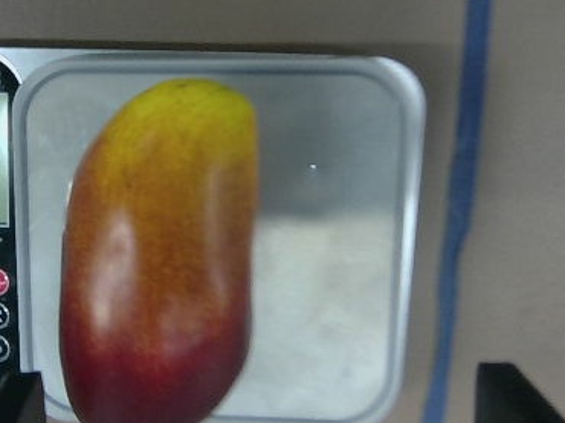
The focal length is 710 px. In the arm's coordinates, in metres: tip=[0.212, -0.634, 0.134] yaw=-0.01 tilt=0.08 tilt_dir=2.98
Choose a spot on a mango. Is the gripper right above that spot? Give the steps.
Mango: at (156, 324)
Spot straight below the gripper: (256, 290)
Gap right in the image: about -0.029 m
Gap up in the image: about -0.004 m
Image right, in the arm's axes = (cos(yaw), sin(yaw)) = (cos(-0.01), sin(-0.01)) = (1.000, -0.010)
Image up, in the arm's axes = (-sin(yaw), cos(yaw)) = (0.010, 1.000)
Move = gap right * image right + gap up * image up = -0.029 * (1.000, -0.010) + (-0.004) * (0.010, 1.000) = (-0.029, -0.004) m
New position = tip + move = (0.212, -0.634) + (-0.029, -0.004) = (0.183, -0.638) m
Distance to move = sqrt((-0.029)^2 + (-0.004)^2) = 0.029 m
Lined up (within 0.02 m)? 0.029 >= 0.02, so no
